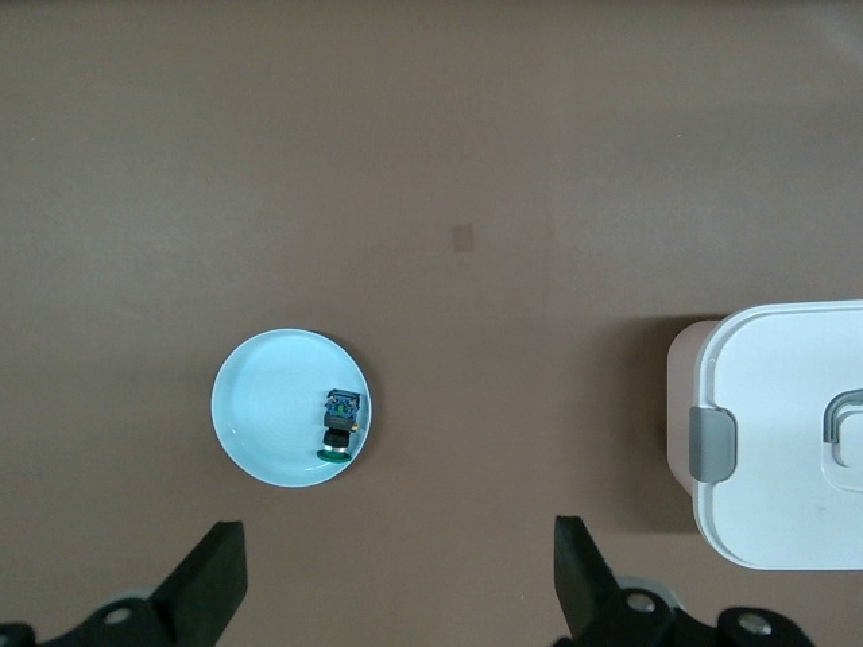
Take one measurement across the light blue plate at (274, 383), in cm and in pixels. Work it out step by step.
Real span ≈ 18.3 cm
Edges: (291, 329), (291, 485)
Span in the image = 485 − 329 = 156 px
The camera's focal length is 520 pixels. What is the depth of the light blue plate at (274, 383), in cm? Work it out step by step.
Depth = focal length × real span / span in the image = 520 × 18.3 / 156 = 61.0 cm
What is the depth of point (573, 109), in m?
0.575
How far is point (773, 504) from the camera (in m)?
0.454
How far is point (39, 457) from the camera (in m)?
0.628
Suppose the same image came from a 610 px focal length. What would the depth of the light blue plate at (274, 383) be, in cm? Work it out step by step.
Depth = focal length × real span / span in the image = 610 × 18.3 / 156 = 71.6 cm
